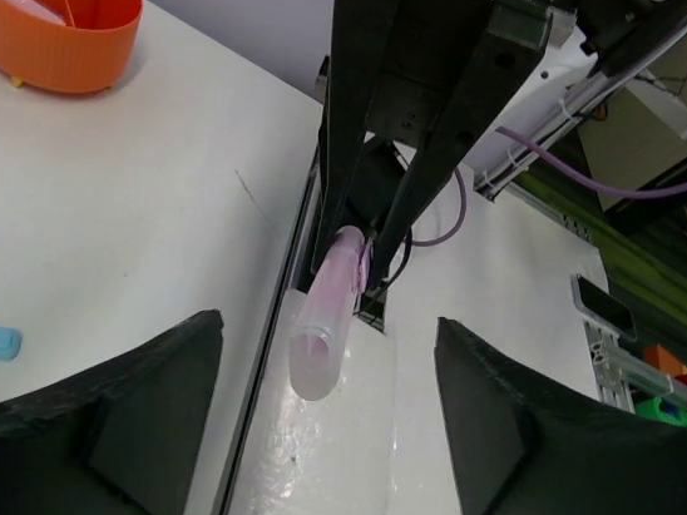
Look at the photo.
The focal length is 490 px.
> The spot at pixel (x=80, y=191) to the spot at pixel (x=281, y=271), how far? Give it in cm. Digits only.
21
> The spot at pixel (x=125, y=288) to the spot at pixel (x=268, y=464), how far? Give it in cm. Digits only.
20
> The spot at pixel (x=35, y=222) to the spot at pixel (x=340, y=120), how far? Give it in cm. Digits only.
35
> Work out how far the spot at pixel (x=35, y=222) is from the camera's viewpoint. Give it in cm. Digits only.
42
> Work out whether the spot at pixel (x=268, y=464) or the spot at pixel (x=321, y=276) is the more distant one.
spot at pixel (x=268, y=464)
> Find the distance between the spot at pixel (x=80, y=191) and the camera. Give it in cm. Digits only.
46
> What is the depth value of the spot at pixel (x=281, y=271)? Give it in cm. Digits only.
53
